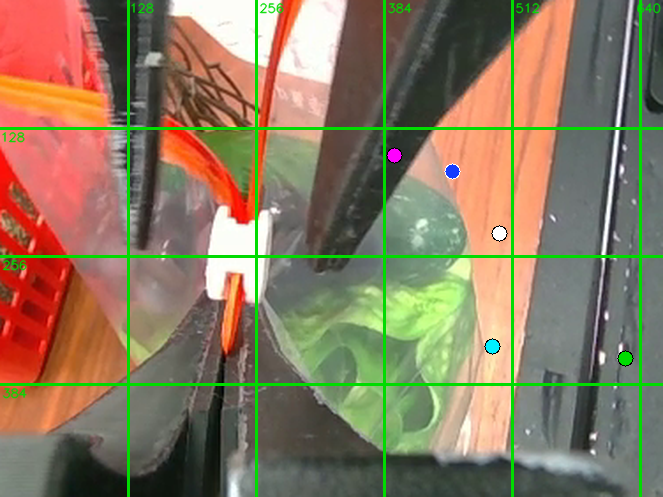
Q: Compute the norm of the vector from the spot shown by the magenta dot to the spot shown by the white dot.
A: 0.308 m
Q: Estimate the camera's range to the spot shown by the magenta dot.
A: 0.108 m
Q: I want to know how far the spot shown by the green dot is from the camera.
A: 0.372 m
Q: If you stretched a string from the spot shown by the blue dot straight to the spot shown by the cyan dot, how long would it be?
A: 0.107 m
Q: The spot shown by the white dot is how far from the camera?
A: 0.404 m
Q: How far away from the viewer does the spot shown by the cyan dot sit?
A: 0.379 m
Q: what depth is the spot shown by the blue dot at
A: 0.420 m
